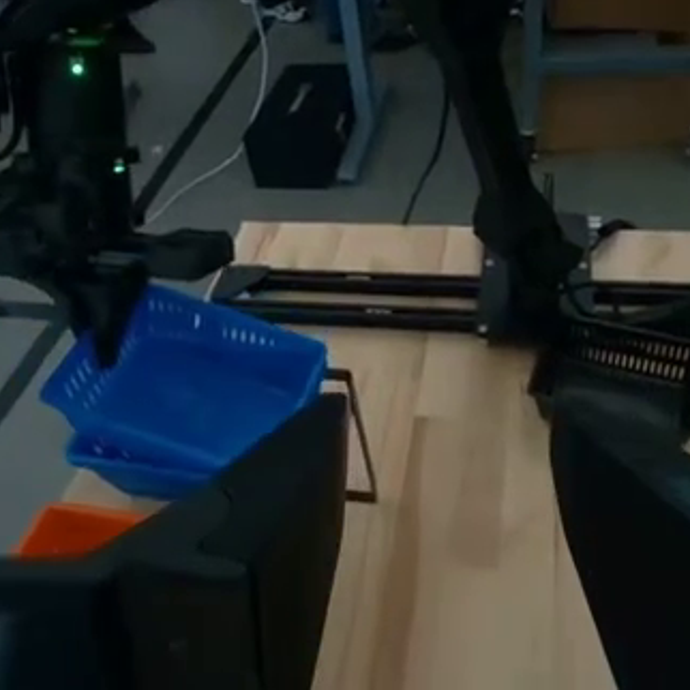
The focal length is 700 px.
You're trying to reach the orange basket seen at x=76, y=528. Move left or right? left
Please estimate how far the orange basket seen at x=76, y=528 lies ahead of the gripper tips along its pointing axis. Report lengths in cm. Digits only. 24.8
